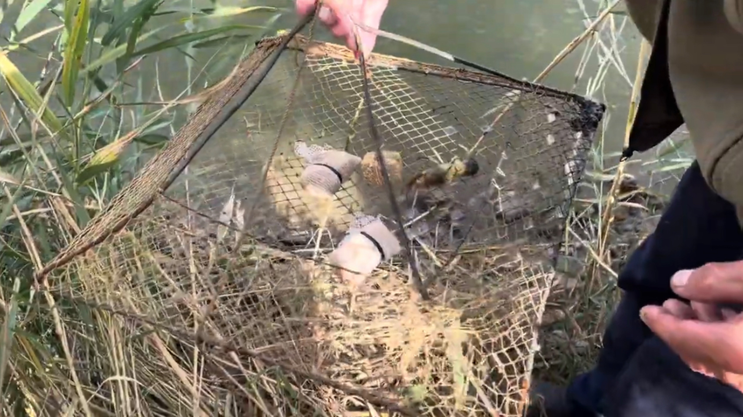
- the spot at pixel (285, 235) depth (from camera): 1.47 meters.
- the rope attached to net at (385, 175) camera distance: 1.21 meters.
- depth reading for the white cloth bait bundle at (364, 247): 1.37 meters.
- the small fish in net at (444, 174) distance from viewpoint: 1.50 meters.
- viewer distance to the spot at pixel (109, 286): 1.14 meters.
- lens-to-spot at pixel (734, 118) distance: 0.88 meters.
